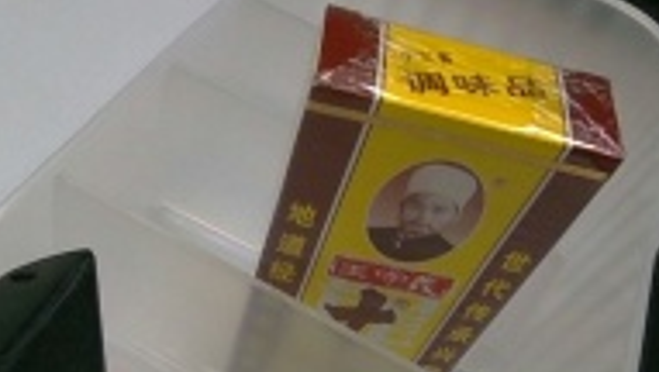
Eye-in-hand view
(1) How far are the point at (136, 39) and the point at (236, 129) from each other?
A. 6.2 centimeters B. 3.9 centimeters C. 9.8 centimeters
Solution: C
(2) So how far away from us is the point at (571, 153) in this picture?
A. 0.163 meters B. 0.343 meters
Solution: A
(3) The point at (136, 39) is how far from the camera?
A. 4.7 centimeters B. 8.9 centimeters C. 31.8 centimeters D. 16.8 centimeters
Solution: C
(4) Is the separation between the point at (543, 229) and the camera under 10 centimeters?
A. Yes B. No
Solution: B
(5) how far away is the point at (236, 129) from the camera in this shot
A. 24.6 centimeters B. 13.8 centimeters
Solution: A
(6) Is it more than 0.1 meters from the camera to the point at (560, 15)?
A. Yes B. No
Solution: A
